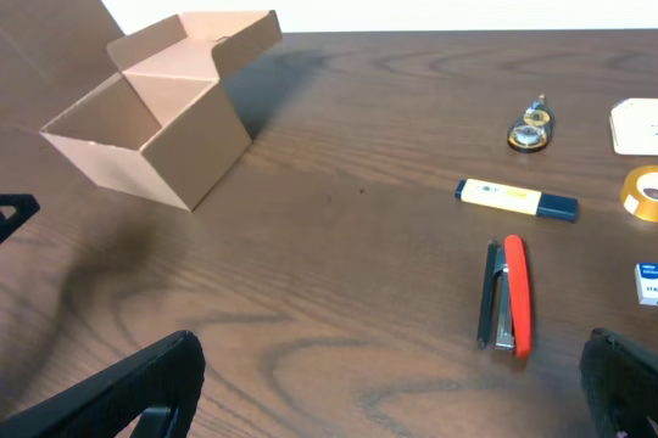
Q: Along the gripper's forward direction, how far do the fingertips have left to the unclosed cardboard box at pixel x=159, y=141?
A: About 13.7 in.
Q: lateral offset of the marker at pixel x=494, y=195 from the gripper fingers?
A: 4.1 in to the right.
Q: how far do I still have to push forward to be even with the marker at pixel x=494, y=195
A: About 11.6 in.
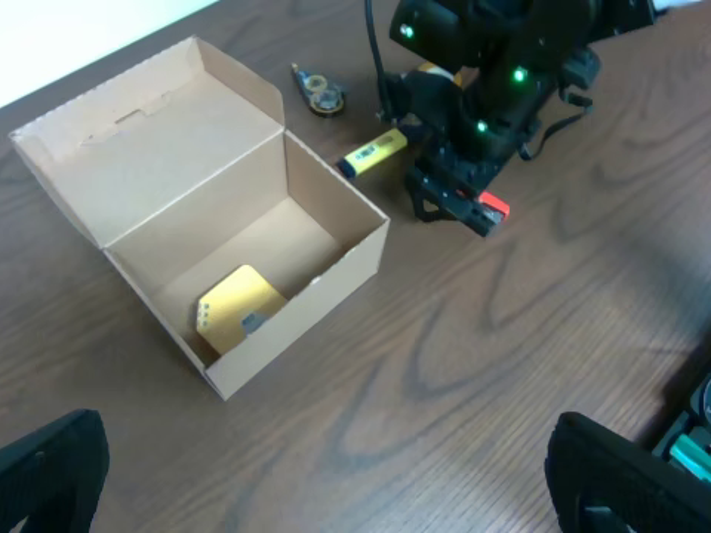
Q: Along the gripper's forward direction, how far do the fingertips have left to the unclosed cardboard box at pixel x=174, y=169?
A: About 13.8 in.
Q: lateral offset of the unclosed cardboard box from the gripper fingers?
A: 5.2 in to the left.
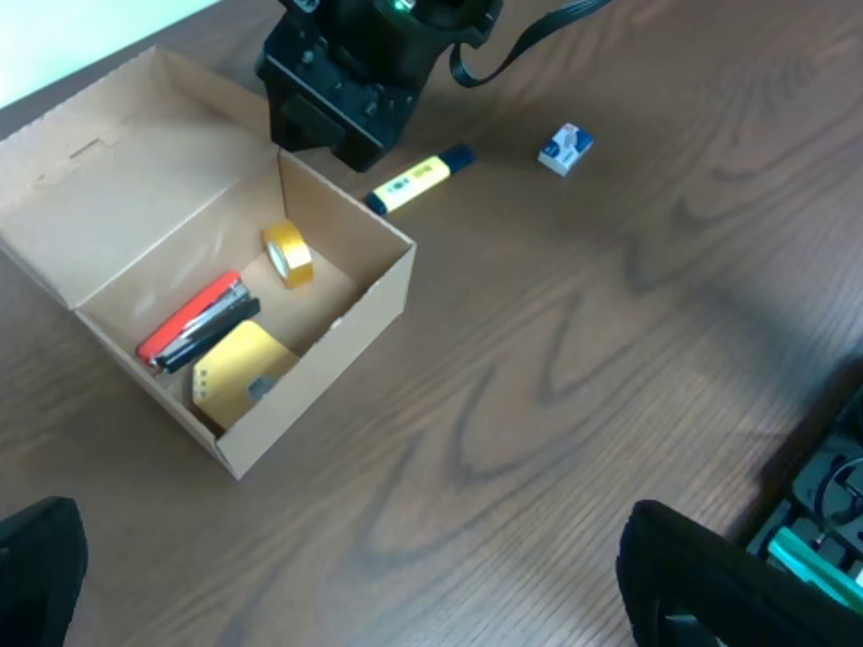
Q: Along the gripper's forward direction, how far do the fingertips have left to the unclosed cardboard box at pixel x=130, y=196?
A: About 14.1 in.
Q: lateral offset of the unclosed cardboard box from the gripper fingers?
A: 6.4 in to the left.
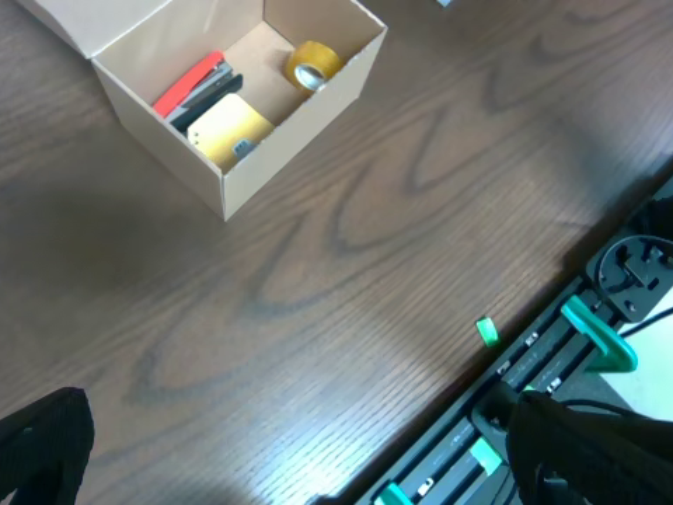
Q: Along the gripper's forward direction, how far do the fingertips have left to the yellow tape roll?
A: About 14.8 in.
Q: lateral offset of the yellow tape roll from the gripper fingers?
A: 0.6 in to the right.
